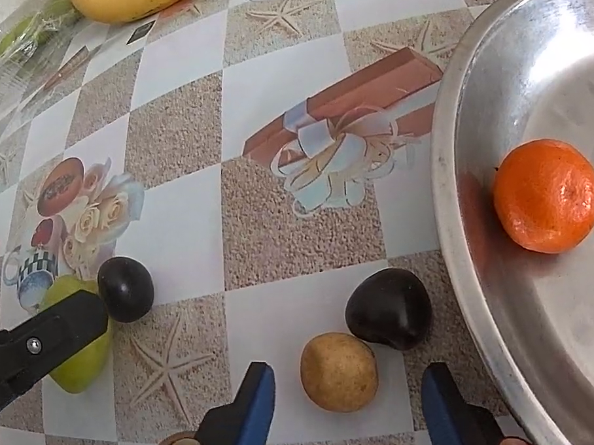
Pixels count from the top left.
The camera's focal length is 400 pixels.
> Were this image turned on its side counterclockwise, would the green fruit located at (x=75, y=374) be shown above or below the dark fruit located at (x=387, y=309)?
Below.
> Sharing only one half of the picture, left or right, which half would mostly show the dark fruit located at (x=387, y=309)?
Right.
